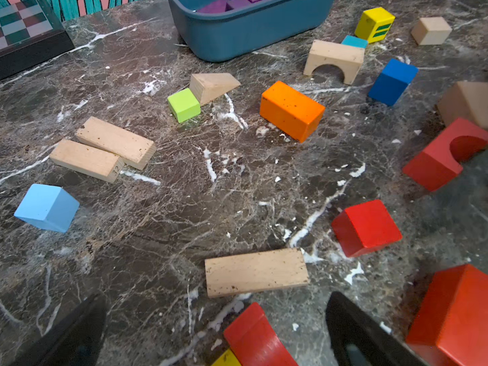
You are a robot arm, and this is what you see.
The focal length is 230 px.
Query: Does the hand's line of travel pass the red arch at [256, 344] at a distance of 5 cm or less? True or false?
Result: False.
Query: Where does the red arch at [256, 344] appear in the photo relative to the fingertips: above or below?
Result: Below.
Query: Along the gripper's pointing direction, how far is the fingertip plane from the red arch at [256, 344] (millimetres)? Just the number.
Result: 22
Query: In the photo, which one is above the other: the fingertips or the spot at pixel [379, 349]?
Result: The fingertips.
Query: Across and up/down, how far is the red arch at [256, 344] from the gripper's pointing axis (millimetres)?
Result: right by 27; down by 69
